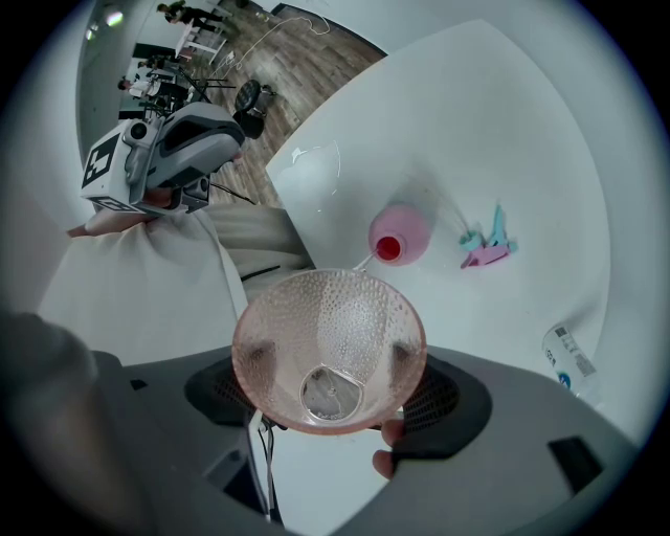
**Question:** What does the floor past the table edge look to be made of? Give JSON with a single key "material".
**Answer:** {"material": "wood or wood-look planks"}

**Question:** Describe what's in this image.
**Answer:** A gripper holds a translucent pink textured cup by a white table with a pink bottle, a teal and pink sprayer piece and a white labelled container on it, while a second handheld device and people show in the background.

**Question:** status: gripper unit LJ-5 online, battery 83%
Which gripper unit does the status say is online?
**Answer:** The status says gripper unit LJ-5 is online.

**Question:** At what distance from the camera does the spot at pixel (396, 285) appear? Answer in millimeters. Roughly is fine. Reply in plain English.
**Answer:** The depth at the spot at pixel (396, 285) is 281 mm.

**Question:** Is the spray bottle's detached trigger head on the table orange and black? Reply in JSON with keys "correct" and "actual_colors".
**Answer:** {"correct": false, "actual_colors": ["teal", "pink"]}

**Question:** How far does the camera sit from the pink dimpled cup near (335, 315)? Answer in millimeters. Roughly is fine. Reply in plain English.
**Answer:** The depth at the pink dimpled cup near (335, 315) is 94 mm.

